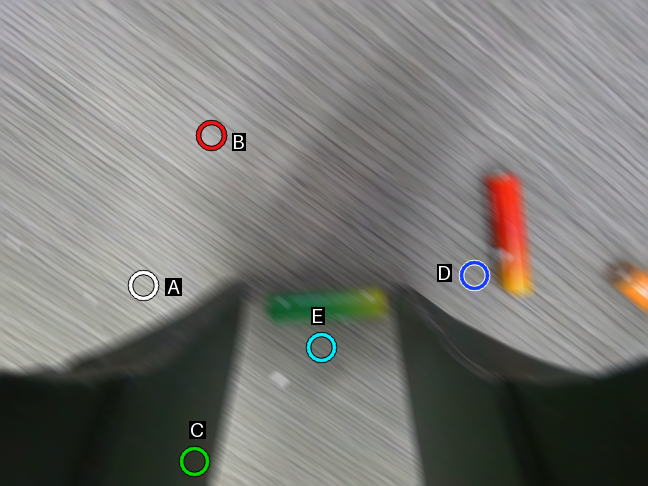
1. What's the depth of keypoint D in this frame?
Around 15.0 cm.
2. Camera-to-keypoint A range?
That's 15.1 cm.
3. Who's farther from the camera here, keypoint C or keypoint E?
That would be keypoint E.
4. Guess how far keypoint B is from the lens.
Roughly 13.9 cm.
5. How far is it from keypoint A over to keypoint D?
About 12.6 cm apart.
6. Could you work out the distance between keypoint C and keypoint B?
Around 10.1 cm, point to point.
